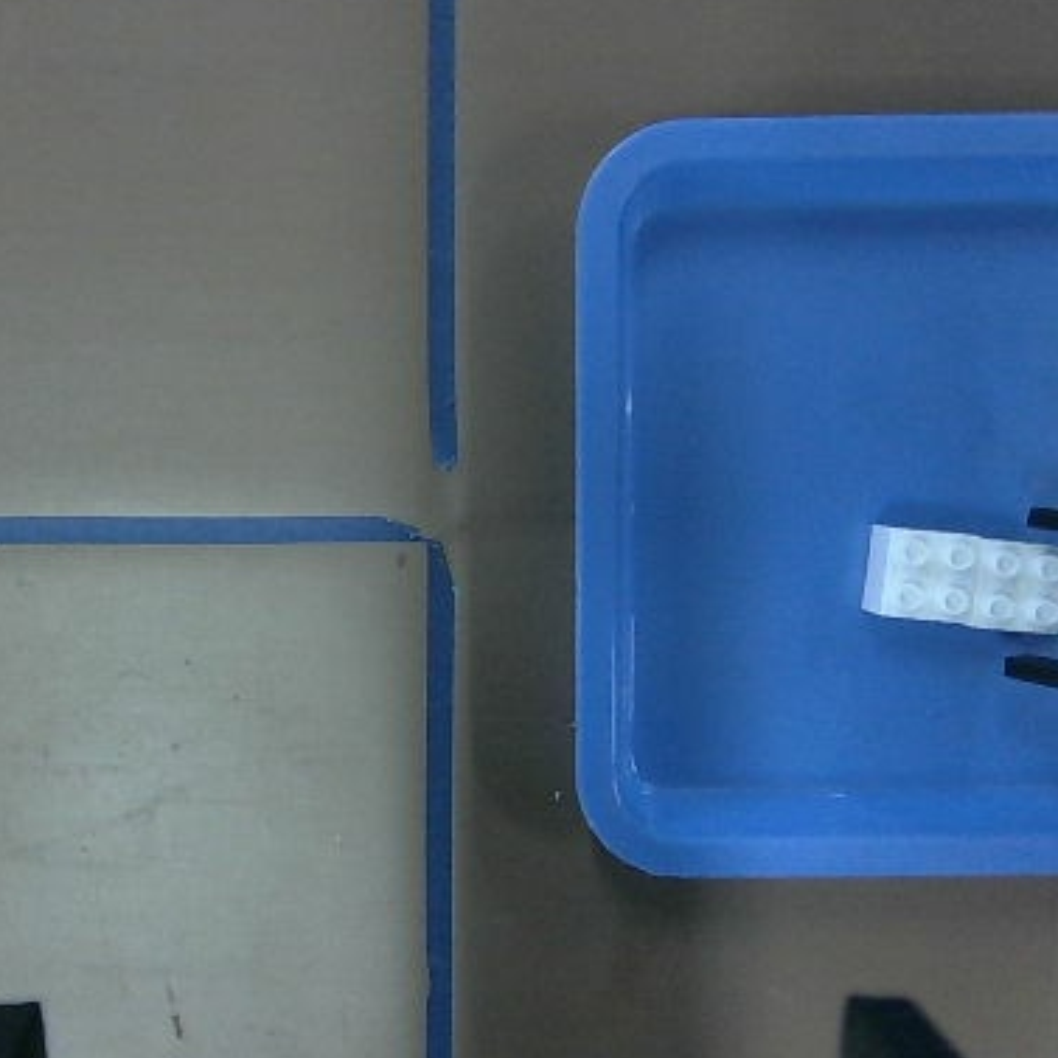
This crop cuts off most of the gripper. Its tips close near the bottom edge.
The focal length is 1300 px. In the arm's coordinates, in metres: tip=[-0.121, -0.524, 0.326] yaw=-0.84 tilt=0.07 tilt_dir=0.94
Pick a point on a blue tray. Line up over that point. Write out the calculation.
Blue tray: pixel (857, 324)
Spot straight below the gripper: (403, 657)
Offset right in the image ≈ 0.169 m
Offset up in the image ≈ 0.121 m
Image right, in the arm's axes = (cos(yaw), sin(yaw)) = (cos(-0.84), sin(-0.84)) = (0.667, -0.745)
Image up, in the arm's axes = (-sin(yaw), cos(yaw)) = (0.745, 0.667)
Move = offset right × image right + offset up × image up = 0.169 × (0.667, -0.745) + 0.121 × (0.745, 0.667) = (0.203, -0.045) m
New position = tip + move = (-0.121, -0.524) + (0.203, -0.045) = (0.082, -0.569) m
Length of the move = √(0.203² + (-0.045)²) = 0.208 m
Already lined up (within 0.02 m)? 0.208 ≥ 0.02, so no
